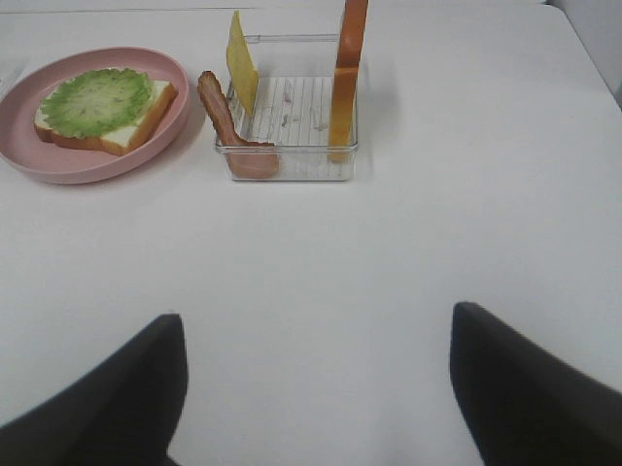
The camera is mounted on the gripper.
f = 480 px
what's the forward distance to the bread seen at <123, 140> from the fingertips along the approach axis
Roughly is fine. 38 cm
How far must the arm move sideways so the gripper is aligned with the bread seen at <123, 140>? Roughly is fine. 18 cm left
